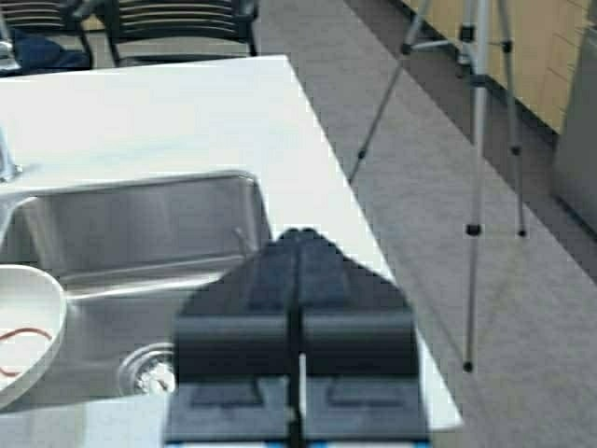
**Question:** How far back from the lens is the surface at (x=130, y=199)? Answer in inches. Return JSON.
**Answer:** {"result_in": 34.1}

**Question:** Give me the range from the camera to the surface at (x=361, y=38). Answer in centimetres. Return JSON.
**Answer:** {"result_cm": 365.4}

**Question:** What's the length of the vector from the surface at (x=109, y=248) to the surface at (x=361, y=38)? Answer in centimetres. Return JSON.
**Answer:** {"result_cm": 301.5}

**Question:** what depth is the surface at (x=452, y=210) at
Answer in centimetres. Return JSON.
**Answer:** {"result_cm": 212.2}

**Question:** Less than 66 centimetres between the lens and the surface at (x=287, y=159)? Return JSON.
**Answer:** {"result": false}

